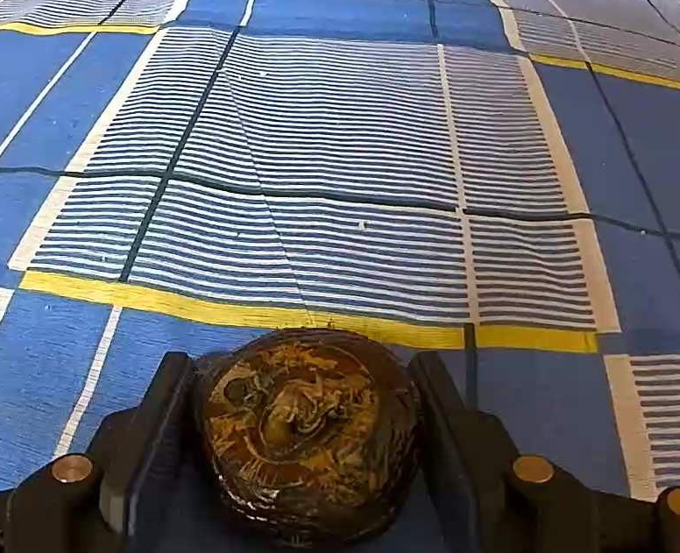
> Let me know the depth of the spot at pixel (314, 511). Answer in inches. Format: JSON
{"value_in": 3.5}
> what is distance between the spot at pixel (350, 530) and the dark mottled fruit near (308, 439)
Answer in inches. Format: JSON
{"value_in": 0.8}
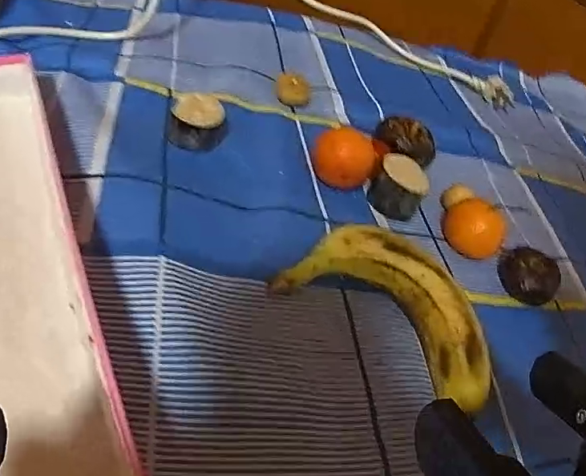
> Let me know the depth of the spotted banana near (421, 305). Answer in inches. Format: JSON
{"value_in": 9.4}
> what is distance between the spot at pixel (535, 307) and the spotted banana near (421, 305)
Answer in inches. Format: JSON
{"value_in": 4.4}
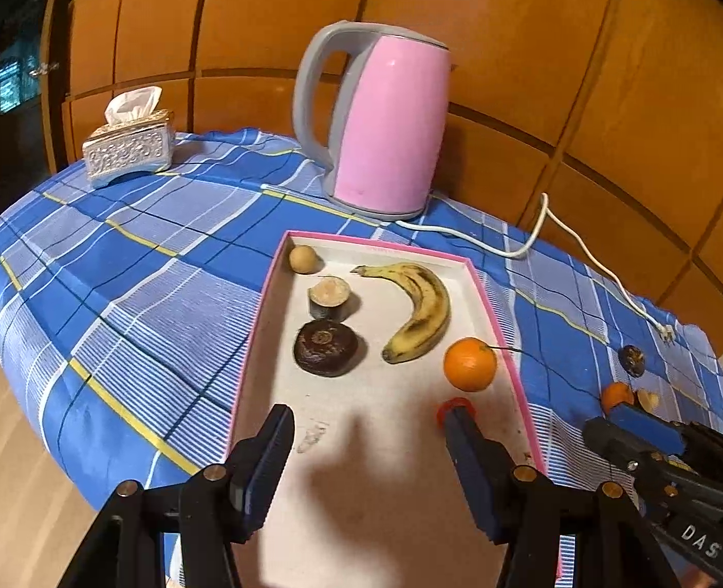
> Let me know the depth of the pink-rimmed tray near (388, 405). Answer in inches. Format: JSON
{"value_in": 8.0}
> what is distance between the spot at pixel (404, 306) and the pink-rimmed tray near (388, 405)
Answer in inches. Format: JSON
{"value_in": 4.0}
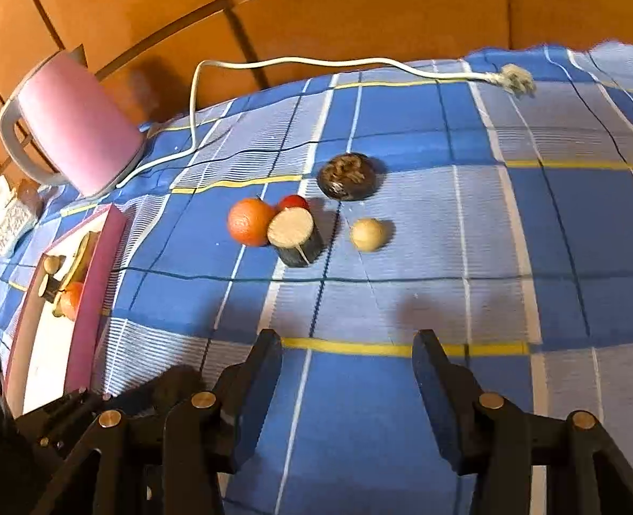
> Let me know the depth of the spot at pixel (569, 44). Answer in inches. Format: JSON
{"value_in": 11.1}
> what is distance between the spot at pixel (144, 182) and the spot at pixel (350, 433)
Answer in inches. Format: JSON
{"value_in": 15.5}
